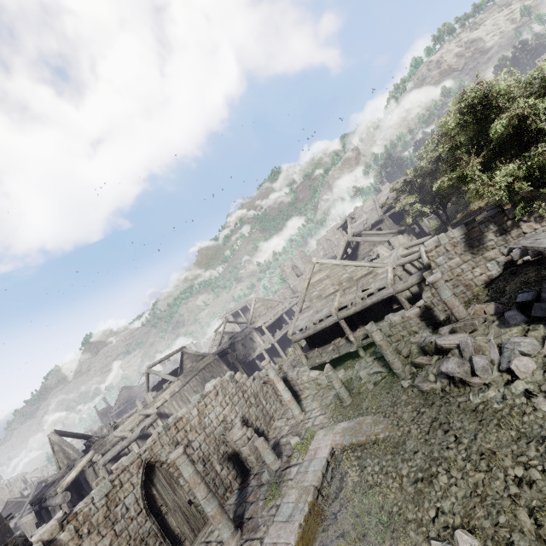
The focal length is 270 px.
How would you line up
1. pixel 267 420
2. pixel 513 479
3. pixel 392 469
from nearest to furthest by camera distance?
pixel 513 479 < pixel 392 469 < pixel 267 420

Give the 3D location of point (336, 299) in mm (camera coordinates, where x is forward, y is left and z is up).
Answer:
(19938, -4642, -1900)

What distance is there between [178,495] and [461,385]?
41.7 feet

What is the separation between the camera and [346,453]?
36.8ft

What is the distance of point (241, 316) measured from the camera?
63.4 meters

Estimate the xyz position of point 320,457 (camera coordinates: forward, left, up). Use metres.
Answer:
(11.40, -1.98, -7.71)

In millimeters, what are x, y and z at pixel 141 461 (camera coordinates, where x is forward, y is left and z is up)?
(11797, 5696, -8129)

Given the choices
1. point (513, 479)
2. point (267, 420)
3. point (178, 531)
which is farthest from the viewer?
point (267, 420)

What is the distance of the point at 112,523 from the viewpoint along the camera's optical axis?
10141 mm

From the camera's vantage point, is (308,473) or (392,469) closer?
(392,469)

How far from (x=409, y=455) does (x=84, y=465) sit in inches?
816

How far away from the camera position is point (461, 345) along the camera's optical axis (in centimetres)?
996

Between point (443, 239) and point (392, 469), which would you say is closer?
point (392, 469)

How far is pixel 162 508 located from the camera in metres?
11.6

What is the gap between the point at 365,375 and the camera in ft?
49.2

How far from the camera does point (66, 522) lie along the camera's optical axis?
938 centimetres

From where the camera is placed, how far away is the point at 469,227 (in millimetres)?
12398

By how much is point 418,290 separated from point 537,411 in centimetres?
1144

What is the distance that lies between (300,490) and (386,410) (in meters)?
4.61

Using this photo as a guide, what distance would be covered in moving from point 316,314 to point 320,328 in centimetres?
138

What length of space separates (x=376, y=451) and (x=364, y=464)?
685 mm

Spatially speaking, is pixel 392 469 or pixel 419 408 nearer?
pixel 392 469

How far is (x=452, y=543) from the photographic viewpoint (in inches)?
249
